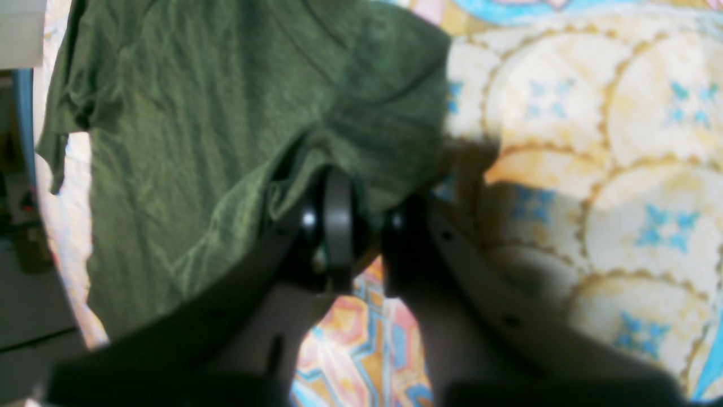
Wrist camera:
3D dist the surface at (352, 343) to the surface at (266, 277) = 94 millimetres
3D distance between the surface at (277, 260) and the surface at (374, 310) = 73 millimetres
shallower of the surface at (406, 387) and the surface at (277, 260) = The surface at (277, 260)
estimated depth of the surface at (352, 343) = 146 millimetres
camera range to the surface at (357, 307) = 140 millimetres
